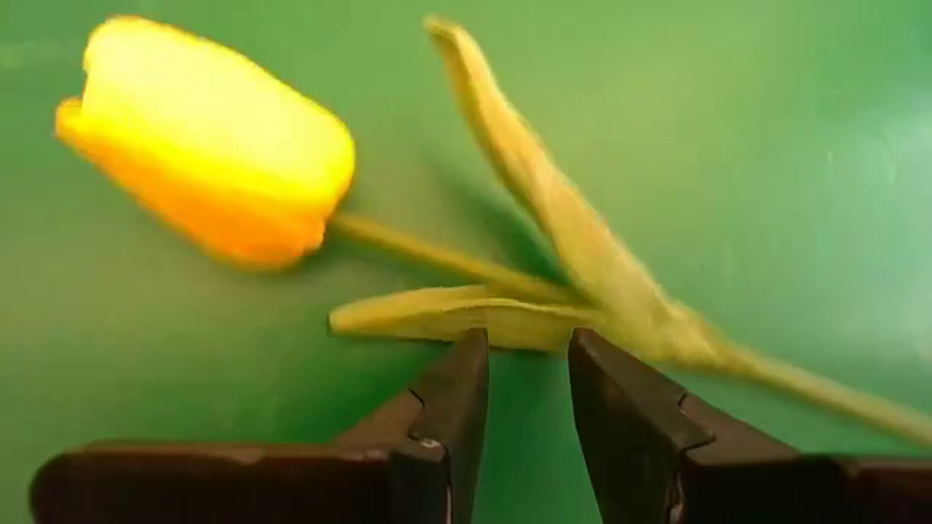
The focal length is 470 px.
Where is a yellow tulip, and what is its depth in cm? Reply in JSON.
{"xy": [230, 155], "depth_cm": 7.2}
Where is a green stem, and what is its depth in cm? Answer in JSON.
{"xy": [510, 281], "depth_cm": 11.4}
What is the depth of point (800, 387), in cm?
13.3
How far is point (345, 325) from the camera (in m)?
0.10
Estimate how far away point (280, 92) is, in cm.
7.8
